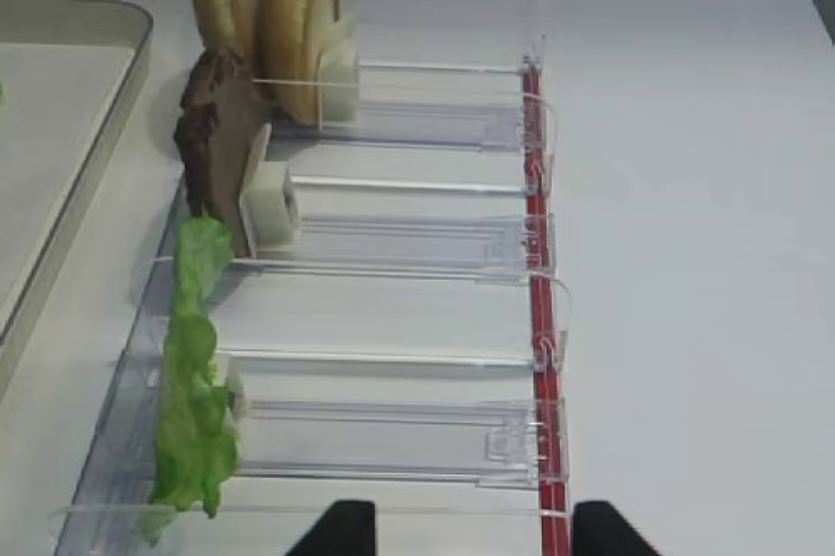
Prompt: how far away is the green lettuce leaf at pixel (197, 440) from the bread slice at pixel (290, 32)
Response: about 22.3 cm

